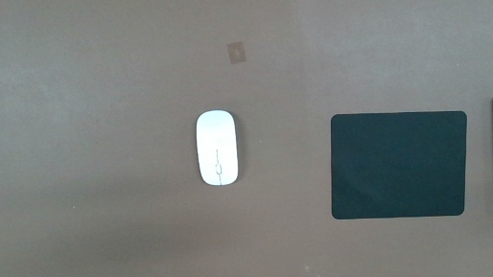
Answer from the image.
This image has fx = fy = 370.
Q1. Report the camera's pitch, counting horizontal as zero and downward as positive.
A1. 85 degrees.

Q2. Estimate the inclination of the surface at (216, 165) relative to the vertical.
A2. 89 degrees.

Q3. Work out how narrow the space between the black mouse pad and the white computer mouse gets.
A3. 5.6 in.

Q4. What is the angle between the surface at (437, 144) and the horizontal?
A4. 1 degree.

